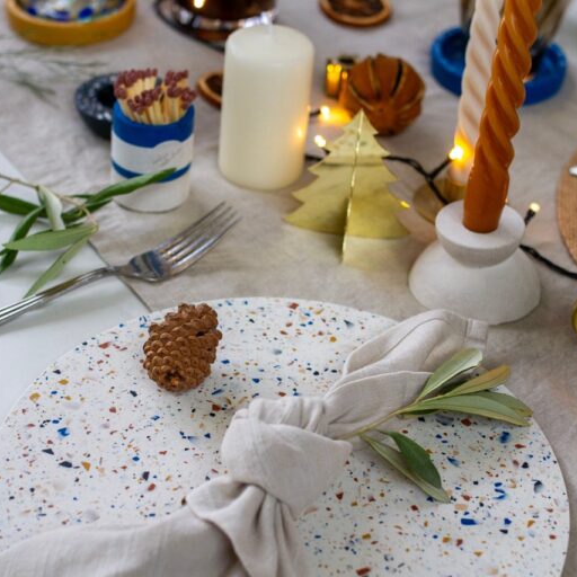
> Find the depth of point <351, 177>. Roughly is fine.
98 cm
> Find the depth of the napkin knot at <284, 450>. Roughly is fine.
78 cm
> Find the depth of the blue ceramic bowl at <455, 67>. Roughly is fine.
116 cm
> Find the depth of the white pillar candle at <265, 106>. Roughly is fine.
100 cm
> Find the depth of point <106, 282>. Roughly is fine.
95 cm
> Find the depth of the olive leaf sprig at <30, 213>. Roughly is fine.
97 cm
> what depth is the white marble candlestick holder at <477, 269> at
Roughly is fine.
94 cm
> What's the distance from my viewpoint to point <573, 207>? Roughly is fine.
105 cm
